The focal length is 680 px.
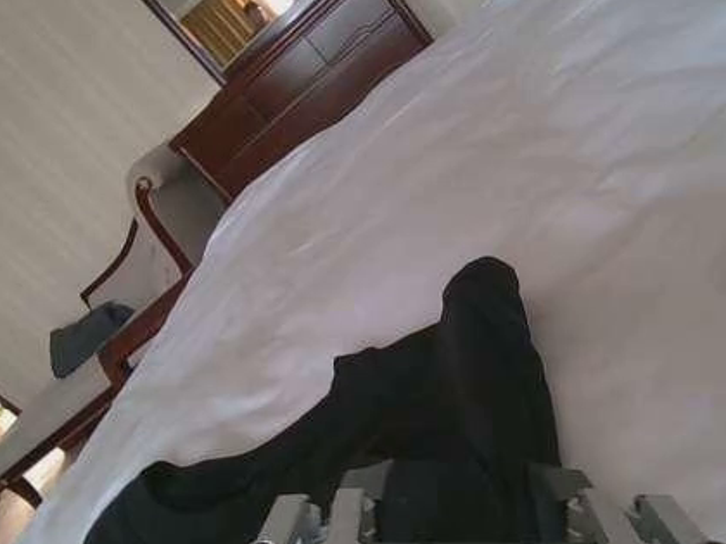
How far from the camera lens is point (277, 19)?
3121 mm

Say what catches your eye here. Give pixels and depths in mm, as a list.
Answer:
- black sleeve [481,351]: 295 mm
- white sheet [714,189]: 302 mm

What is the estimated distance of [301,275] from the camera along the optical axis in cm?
65.4

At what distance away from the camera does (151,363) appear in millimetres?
906

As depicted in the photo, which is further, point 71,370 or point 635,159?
point 71,370

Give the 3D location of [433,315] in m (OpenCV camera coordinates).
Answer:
(0.043, 0.026, 0.406)

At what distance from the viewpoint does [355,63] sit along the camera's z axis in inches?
109.19

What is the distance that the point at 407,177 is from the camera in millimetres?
665

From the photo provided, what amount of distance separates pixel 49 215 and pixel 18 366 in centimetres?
93.9

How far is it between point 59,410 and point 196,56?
1.725 m

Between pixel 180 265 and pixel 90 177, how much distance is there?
926 millimetres

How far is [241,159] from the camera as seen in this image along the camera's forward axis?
2.967 m

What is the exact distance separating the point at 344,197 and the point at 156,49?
2.759 m

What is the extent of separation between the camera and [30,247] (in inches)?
143.13

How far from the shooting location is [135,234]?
3.523 m

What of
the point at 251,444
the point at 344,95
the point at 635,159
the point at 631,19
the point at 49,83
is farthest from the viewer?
the point at 49,83

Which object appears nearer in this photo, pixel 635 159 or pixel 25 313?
pixel 635 159

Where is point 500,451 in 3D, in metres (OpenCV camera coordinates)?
(0.052, 0.068, 0.247)
